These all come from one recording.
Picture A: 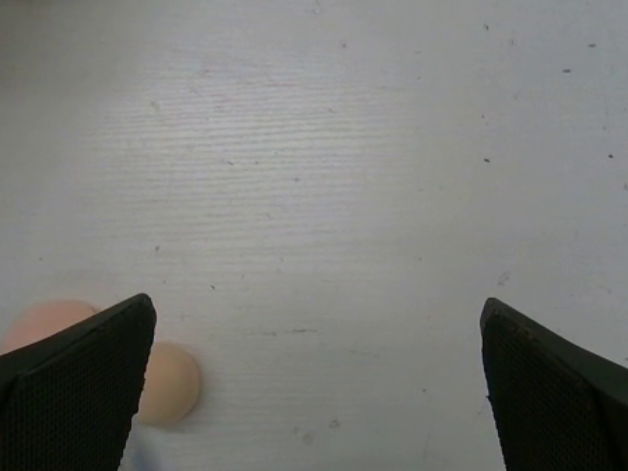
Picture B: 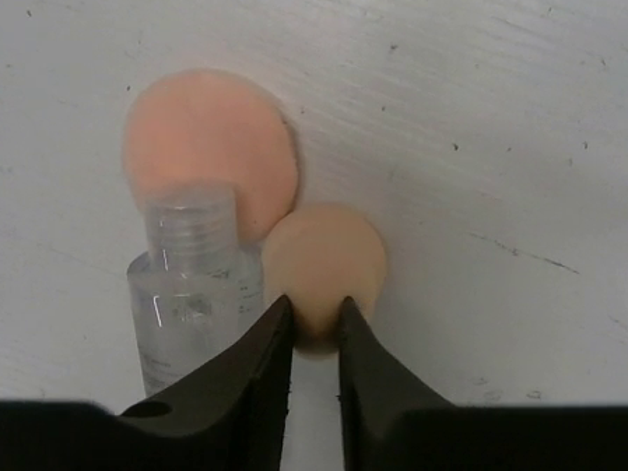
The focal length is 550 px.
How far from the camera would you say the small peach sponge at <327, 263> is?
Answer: The estimated depth of the small peach sponge at <327, 263> from the camera is 0.161 m.
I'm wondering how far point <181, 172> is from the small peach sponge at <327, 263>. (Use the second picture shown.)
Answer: As the crow flies, the small peach sponge at <327, 263> to point <181, 172> is 0.056 m.
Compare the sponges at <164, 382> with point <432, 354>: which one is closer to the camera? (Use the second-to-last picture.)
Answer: Of point <432, 354> and the sponges at <164, 382>, the one nearer the lens is the sponges at <164, 382>.
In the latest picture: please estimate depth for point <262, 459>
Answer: From where the picture was taken, point <262, 459> is about 0.090 m away.
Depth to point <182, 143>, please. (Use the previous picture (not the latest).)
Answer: Looking through the camera, point <182, 143> is about 0.299 m away.
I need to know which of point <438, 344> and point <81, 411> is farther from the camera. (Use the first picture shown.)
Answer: Between point <438, 344> and point <81, 411>, the more distant from the lens is point <438, 344>.
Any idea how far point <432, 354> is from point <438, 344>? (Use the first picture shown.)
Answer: The distance separating point <432, 354> and point <438, 344> is roughly 0.006 m.
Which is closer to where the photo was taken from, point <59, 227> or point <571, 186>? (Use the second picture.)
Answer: Of point <59, 227> and point <571, 186>, the lower depth value goes to point <571, 186>.
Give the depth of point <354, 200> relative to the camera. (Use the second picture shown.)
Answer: The z-distance from the camera to point <354, 200> is 0.181 m.
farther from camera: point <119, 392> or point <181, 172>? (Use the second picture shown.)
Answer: Between point <181, 172> and point <119, 392>, the one that lies farther from the camera is point <119, 392>.
